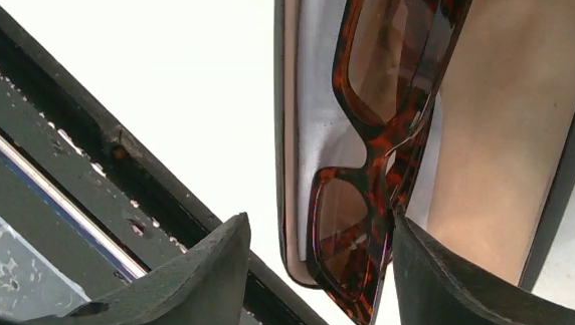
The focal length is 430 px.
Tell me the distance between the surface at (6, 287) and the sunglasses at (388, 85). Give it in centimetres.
They're about 39.7 centimetres apart.
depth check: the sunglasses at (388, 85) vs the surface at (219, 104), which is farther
The surface at (219, 104), I'd say.
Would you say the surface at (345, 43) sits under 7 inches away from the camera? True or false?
True.
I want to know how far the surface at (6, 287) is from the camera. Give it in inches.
The camera is 15.6 inches from the surface at (6, 287).
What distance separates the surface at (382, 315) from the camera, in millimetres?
About 244 millimetres.
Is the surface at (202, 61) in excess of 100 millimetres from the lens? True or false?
True.
